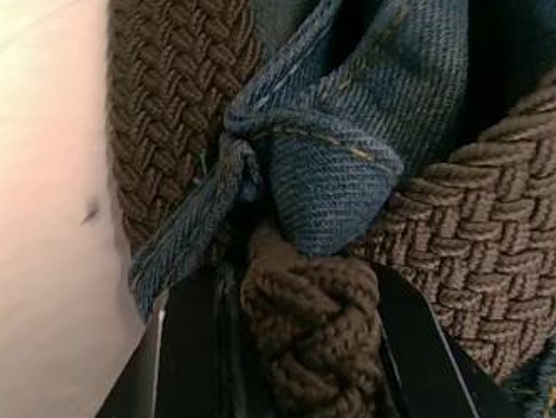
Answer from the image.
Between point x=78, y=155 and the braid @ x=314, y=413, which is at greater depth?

Point x=78, y=155.

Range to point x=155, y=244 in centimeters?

10.6 cm.

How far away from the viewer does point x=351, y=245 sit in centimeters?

8.2 cm.

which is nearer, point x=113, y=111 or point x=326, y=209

Point x=326, y=209.

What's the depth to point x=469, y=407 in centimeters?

6.2 cm.

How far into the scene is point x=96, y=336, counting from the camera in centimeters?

11.9 cm.

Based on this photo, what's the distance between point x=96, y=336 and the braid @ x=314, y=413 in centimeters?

6.8 cm.

